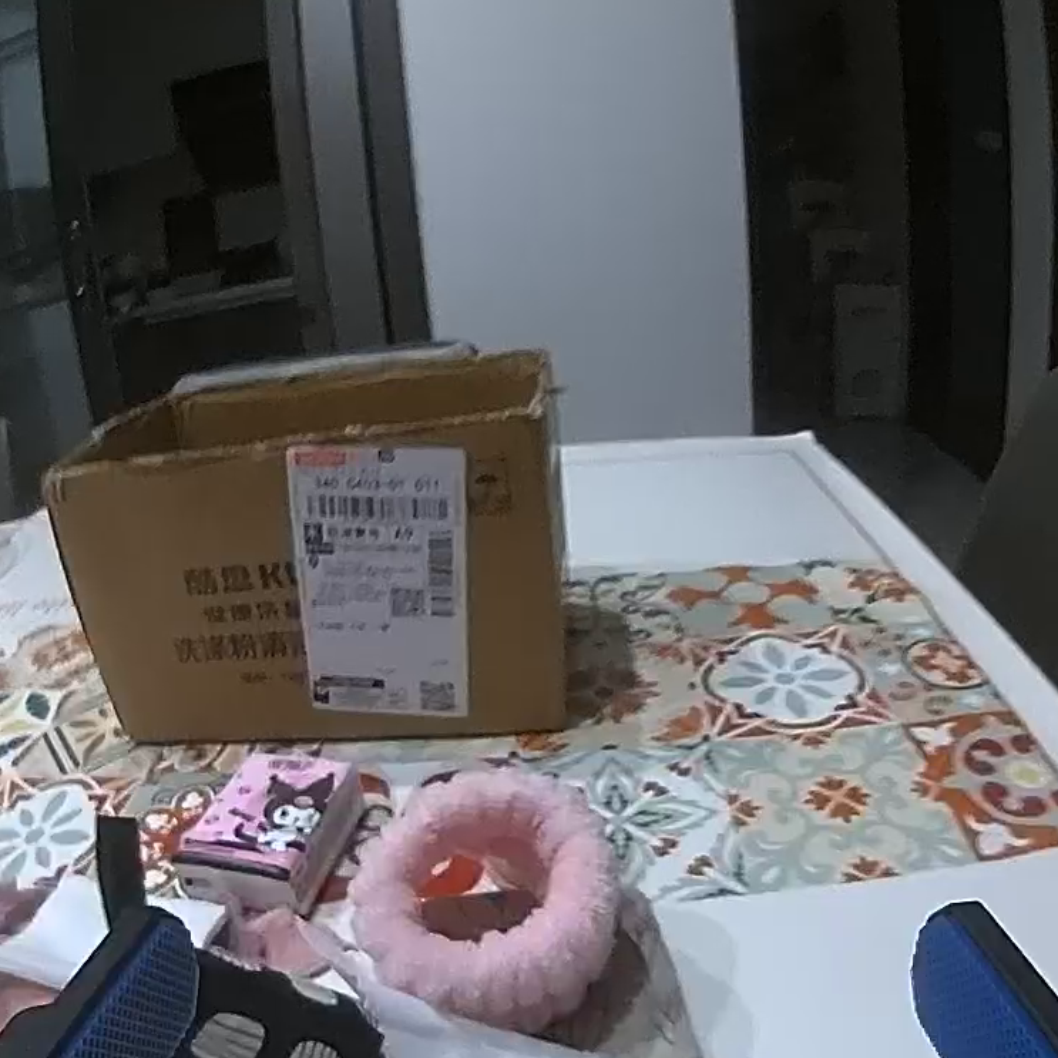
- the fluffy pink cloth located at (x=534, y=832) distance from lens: 24 centimeters.
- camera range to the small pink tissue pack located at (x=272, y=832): 31 centimeters.
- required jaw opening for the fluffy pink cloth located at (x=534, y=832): 7 centimeters.
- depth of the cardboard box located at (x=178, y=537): 35 centimeters.
